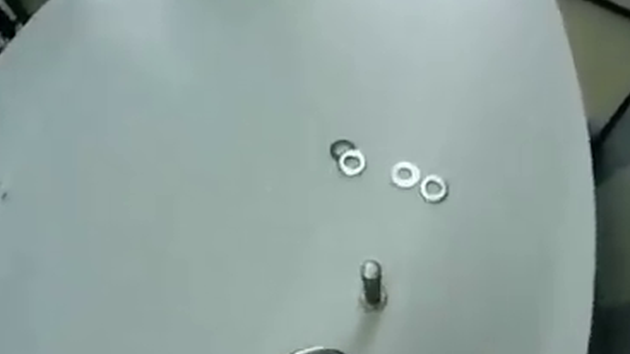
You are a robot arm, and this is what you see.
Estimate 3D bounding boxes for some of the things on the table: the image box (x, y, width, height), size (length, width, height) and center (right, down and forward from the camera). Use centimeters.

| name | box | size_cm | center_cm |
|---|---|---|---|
| metal bolt | [360, 260, 27, 50] | [1.1, 1.0, 6.3] | [3.0, 5.9, 18.0] |

